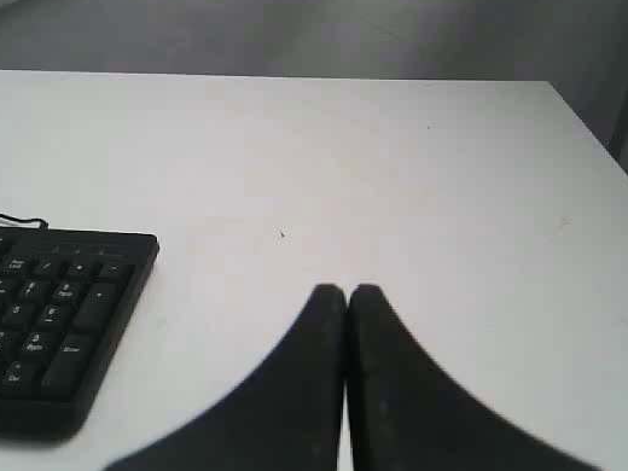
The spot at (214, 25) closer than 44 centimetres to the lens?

no

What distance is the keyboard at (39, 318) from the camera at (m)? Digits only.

0.346

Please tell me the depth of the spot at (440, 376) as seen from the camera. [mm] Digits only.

82

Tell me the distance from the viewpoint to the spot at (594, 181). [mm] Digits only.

506

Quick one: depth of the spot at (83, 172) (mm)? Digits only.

501

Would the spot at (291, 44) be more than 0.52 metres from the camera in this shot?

yes

